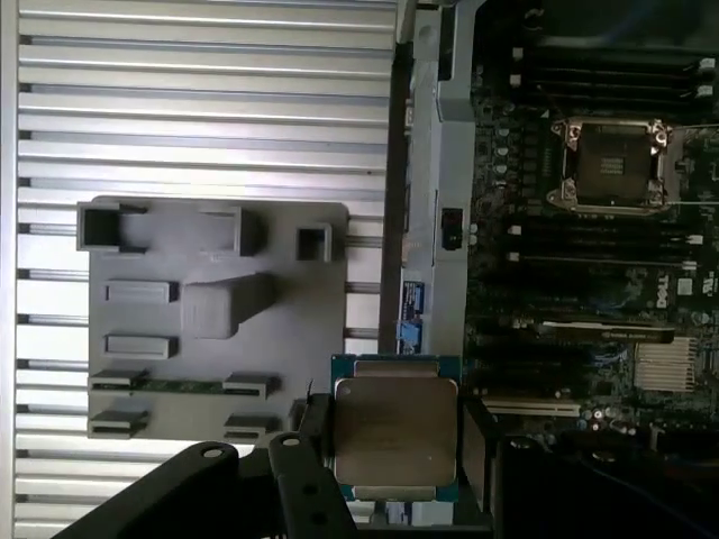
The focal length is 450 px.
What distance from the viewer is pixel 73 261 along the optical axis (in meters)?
0.383

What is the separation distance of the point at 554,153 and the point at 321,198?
0.193m

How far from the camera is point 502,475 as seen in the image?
0.104 metres

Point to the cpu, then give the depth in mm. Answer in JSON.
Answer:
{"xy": [394, 432], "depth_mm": 155}

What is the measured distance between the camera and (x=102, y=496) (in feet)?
1.289

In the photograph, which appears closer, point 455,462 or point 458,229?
point 455,462

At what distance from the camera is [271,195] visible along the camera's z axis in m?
0.379

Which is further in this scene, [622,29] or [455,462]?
[622,29]

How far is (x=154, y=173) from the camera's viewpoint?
1.242ft

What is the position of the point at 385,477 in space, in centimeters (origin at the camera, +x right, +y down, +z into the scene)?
(0.9, 7.2, 15.6)

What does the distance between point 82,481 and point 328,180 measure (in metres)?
0.346

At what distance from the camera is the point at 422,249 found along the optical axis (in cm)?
24.4

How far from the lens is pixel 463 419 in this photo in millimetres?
153

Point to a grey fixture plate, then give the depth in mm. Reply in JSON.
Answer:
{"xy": [214, 302], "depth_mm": 238}

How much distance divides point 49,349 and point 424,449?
37.6 centimetres

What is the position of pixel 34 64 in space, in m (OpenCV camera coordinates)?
(-0.278, -0.179, 0.374)

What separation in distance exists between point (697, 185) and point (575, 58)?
0.143 meters

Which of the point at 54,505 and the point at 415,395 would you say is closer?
the point at 415,395

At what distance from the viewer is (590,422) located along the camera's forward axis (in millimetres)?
362
